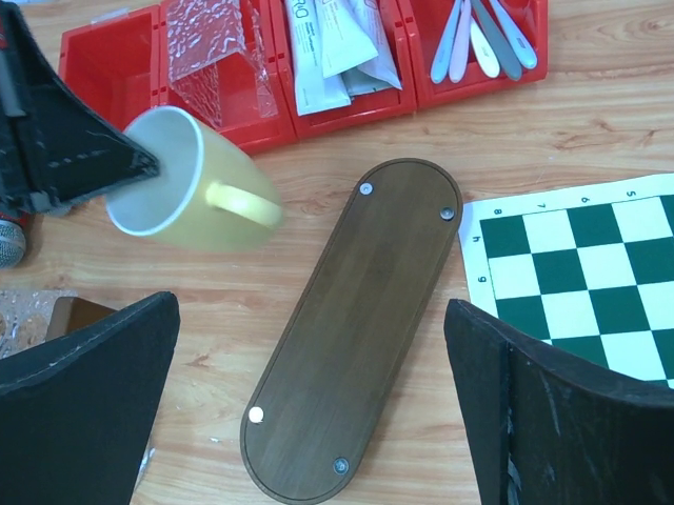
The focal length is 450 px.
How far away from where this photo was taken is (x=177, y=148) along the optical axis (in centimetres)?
29.8

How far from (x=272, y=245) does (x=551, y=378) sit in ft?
1.244

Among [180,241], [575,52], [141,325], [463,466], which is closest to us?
[141,325]

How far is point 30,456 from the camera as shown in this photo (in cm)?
7.5

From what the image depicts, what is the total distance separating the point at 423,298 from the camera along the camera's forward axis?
1.224 feet

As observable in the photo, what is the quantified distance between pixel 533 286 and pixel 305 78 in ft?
0.899

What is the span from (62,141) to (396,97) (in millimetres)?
292

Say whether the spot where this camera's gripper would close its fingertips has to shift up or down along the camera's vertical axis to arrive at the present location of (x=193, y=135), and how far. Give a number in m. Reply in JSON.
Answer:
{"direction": "up", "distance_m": 0.092}

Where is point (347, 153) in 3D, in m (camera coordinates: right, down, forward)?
(0.010, -0.102, 0.463)

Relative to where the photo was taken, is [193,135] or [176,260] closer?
[193,135]

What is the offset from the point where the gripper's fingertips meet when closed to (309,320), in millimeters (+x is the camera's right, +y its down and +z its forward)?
(-15, 40, 234)

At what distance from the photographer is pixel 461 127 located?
447mm

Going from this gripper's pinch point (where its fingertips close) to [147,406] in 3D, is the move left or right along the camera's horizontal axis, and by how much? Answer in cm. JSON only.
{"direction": "left", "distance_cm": 4.3}

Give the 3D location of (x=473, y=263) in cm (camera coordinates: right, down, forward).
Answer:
(11.9, 1.0, 39.9)

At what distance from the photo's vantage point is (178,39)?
1.424 feet

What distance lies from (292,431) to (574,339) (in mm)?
236

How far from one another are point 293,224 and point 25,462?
379 millimetres

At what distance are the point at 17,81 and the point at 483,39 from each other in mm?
375

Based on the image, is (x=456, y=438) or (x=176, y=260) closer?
(x=456, y=438)

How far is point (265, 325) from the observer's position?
0.418m

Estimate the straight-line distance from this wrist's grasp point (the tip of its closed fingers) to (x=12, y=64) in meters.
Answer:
0.178

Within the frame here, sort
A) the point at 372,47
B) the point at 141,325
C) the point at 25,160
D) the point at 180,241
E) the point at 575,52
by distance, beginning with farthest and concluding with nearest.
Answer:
1. the point at 575,52
2. the point at 372,47
3. the point at 180,241
4. the point at 25,160
5. the point at 141,325

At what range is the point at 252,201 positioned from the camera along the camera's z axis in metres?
0.243

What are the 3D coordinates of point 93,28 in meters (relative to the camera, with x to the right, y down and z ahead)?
(-0.269, -0.247, 0.487)

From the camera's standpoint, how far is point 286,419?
1.182 ft

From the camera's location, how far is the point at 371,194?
41.3 cm

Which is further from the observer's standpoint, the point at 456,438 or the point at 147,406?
the point at 456,438
